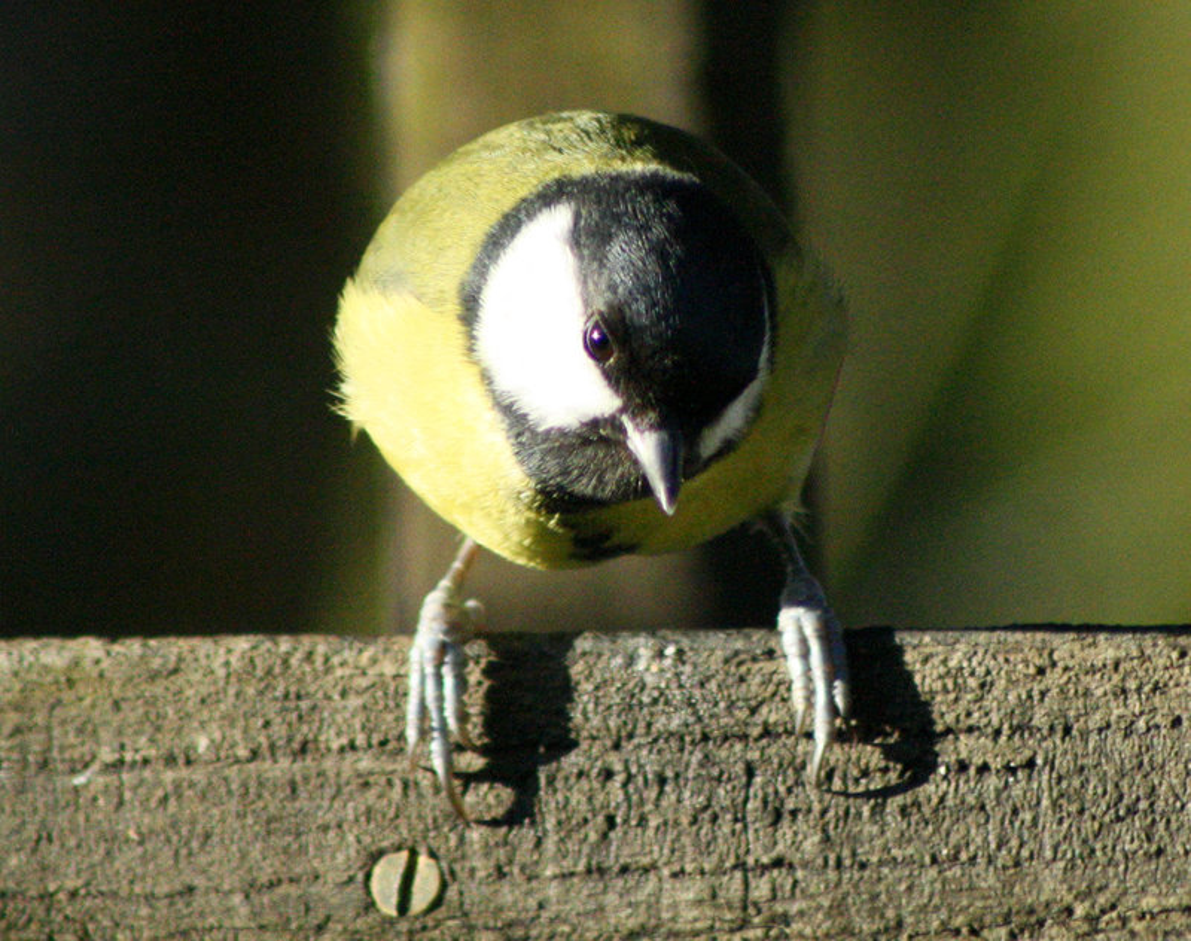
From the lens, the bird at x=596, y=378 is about 24.6 centimeters away.
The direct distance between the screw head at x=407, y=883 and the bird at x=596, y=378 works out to 6.5 centimeters.
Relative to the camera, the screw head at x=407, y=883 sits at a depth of 21.2 centimeters.
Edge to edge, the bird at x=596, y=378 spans 6.3 centimeters.
